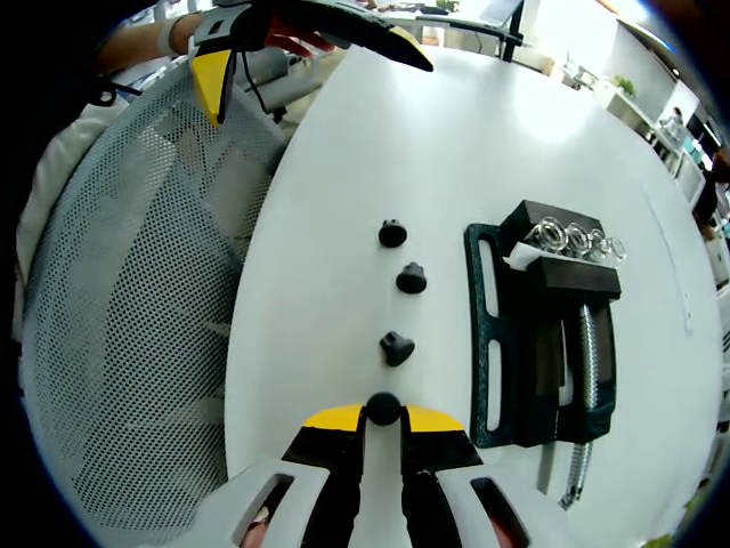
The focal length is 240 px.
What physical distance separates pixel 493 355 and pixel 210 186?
0.848 feet

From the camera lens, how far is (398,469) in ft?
0.38

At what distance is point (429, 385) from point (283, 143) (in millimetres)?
266

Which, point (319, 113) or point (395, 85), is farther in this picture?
point (395, 85)

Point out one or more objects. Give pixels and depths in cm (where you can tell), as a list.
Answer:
- vise (549, 343): 11.1 cm
- glass vials (572, 236)
- bench (319, 171): 18.9 cm

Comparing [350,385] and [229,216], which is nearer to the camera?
[350,385]

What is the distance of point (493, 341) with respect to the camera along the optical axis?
0.14 metres

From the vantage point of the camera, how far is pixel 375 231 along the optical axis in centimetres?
16.6

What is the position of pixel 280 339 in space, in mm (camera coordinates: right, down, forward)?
(-61, 31, 143)

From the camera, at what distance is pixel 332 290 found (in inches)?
6.00

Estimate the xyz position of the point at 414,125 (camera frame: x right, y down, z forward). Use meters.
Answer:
(0.040, -0.173, 0.210)

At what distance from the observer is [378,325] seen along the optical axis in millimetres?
144

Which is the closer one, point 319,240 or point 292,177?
point 319,240

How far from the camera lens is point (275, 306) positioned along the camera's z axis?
0.15m

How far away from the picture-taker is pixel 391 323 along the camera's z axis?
14.4 cm

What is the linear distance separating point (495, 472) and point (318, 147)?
0.853 feet

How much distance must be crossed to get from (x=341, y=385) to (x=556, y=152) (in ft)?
1.12

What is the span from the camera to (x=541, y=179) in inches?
7.22
